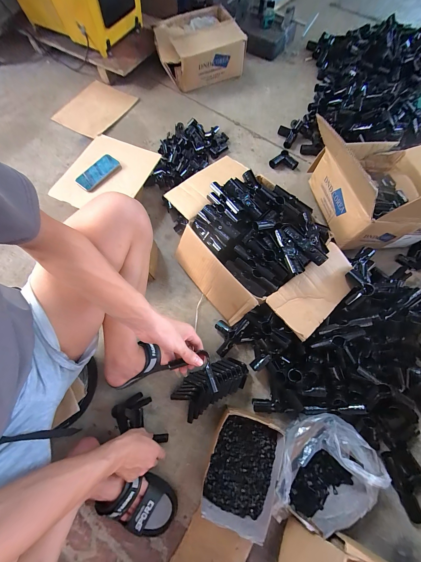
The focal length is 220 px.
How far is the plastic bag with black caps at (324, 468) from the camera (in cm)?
50.5
